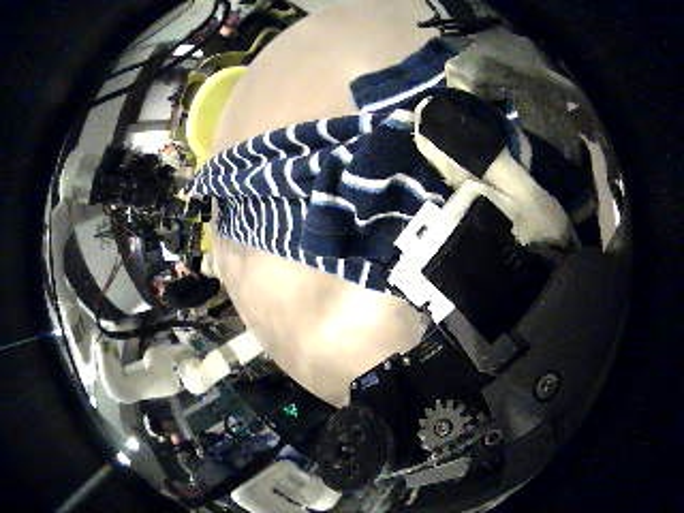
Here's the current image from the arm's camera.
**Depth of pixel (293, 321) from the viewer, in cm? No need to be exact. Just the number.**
28

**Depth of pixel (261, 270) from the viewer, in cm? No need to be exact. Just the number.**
30

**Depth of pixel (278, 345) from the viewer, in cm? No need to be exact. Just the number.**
34

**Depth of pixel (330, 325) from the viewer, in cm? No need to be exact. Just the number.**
23

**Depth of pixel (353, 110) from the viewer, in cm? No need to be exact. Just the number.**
15

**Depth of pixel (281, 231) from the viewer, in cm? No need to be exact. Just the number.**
23

